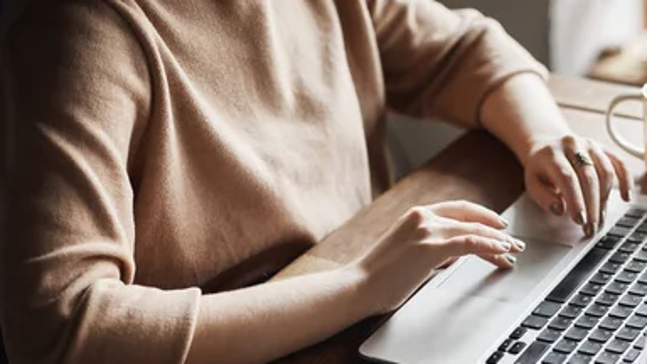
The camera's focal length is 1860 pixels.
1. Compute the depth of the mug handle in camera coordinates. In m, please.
2.07 metres
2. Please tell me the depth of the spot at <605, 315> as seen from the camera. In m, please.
1.74 metres
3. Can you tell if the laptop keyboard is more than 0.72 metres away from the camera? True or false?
True
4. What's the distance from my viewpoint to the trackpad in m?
1.84 metres
